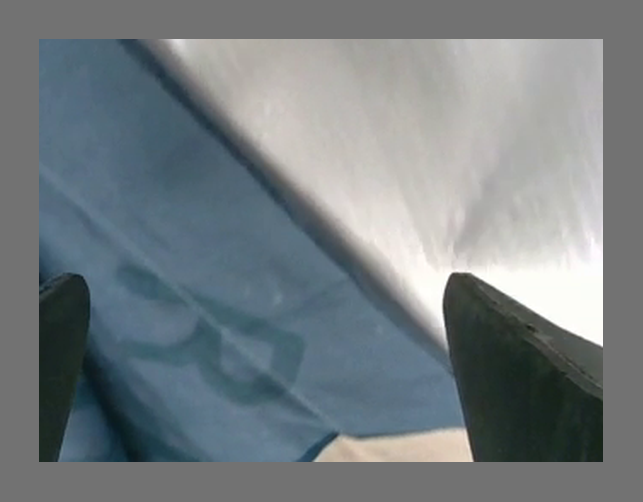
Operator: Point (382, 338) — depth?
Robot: 177 mm.
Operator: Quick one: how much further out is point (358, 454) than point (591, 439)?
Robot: 139 mm.
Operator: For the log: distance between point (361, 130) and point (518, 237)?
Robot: 42 mm.
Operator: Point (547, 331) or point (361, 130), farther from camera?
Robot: Point (361, 130).
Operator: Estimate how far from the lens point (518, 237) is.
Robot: 145 mm.
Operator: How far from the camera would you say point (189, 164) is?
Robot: 146 mm.
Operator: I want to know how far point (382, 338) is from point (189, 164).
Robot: 69 mm.
